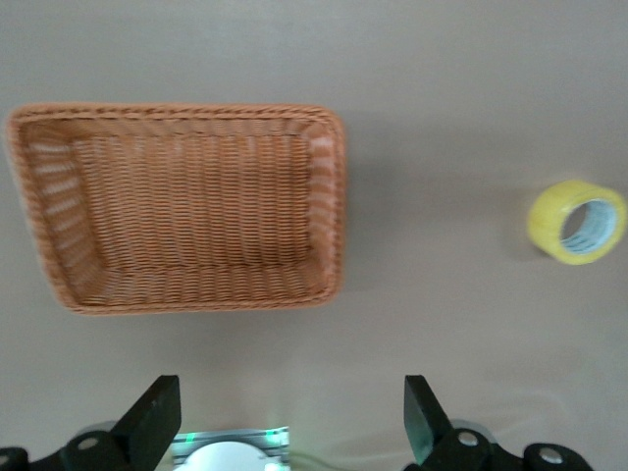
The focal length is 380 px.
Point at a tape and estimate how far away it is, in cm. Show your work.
Pixel: (602, 228)
Edges: (576, 181), (576, 264)
Size in pixels = 264 − 181 = 83 px
Physical size ≈ 11.8 cm
Distance = focal length × physical size ÷ size in pixels = 380 × 11.8 ÷ 83 = 54.0 cm
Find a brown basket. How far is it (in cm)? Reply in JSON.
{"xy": [169, 208], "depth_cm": 47.8}
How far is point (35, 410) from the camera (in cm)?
57.4
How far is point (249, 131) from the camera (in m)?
0.44
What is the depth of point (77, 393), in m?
0.57
